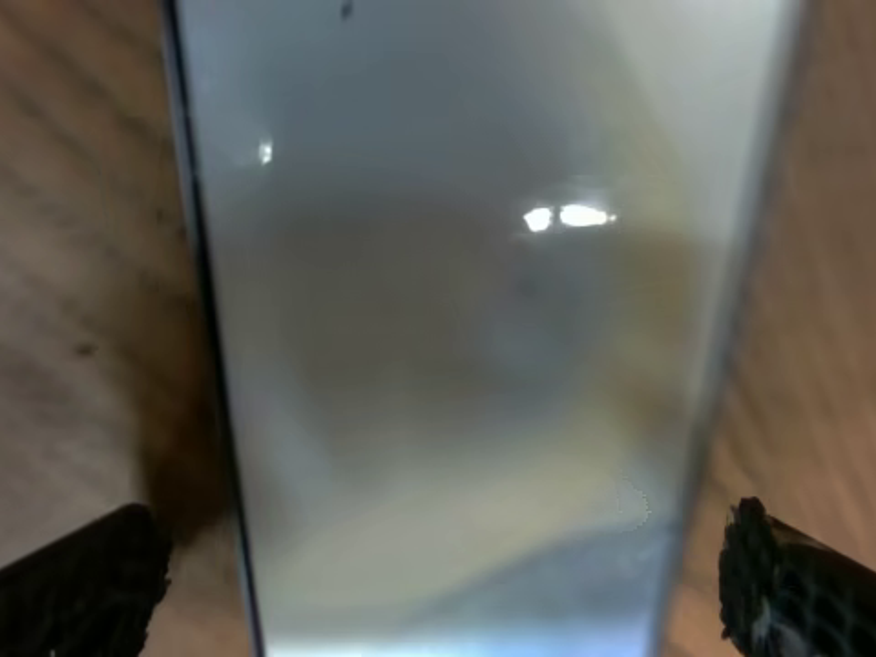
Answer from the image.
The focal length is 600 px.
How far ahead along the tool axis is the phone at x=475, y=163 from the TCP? That'd be 0.018 meters.
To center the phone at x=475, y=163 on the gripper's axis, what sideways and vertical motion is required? You'd move 0.005 meters right and 0.056 meters up.
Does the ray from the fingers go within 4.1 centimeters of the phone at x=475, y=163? no
